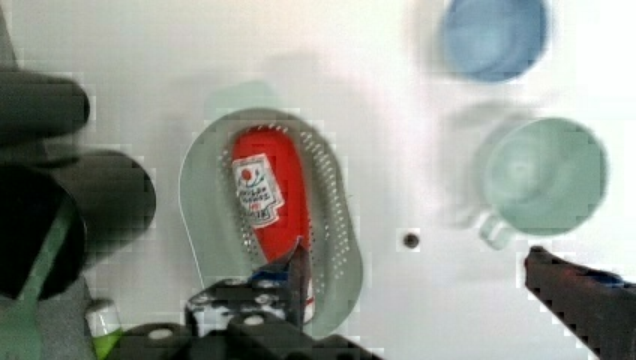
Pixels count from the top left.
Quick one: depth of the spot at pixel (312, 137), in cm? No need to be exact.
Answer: approximately 44 centimeters
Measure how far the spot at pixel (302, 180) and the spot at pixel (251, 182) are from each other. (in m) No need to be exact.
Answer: approximately 0.05 meters
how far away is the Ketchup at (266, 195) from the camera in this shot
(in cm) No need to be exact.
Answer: approximately 43 centimeters
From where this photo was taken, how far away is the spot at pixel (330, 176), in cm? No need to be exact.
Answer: approximately 44 centimeters
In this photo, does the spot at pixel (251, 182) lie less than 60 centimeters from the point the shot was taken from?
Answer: yes
